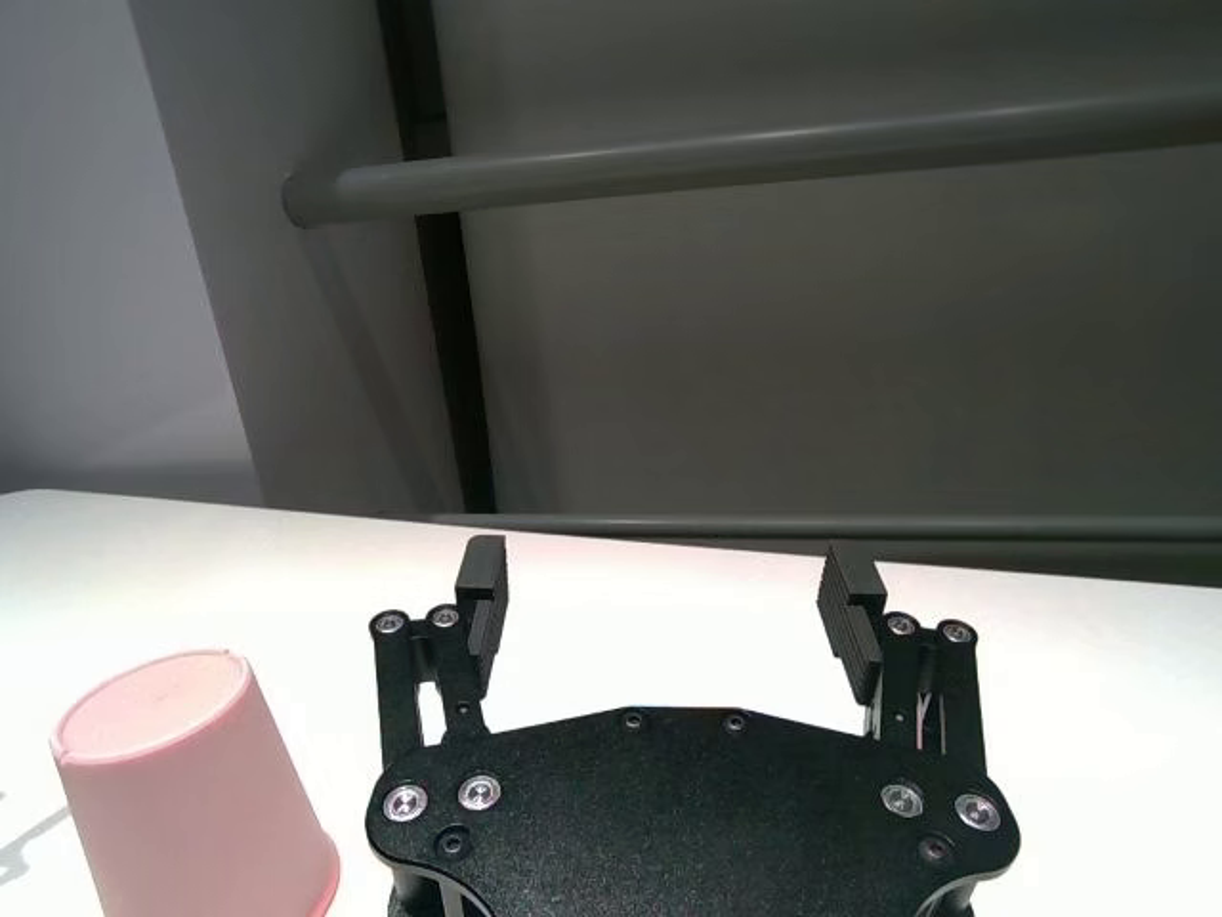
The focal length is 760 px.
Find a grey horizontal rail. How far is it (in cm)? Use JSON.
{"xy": [1186, 115], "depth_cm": 51.9}
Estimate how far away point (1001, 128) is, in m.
0.543
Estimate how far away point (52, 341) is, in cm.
65.4
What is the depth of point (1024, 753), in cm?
27.2
